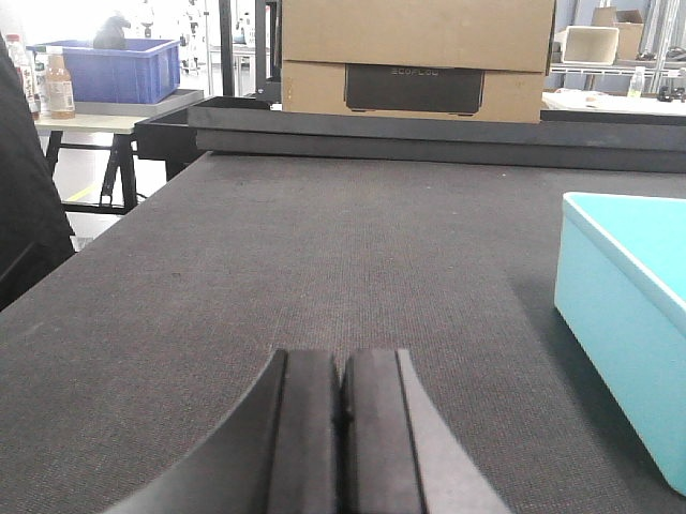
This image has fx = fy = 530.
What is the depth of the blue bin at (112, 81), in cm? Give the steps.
Actual span ≈ 13.9 cm
Edges: (112, 50), (112, 102)
Span in the image = 102 - 50 = 52 px
Depth = focal length · actual span / span in the image = 530 · 13.9 / 52 = 141.7 cm
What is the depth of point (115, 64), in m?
1.484
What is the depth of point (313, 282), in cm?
50.2
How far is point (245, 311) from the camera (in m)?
0.446
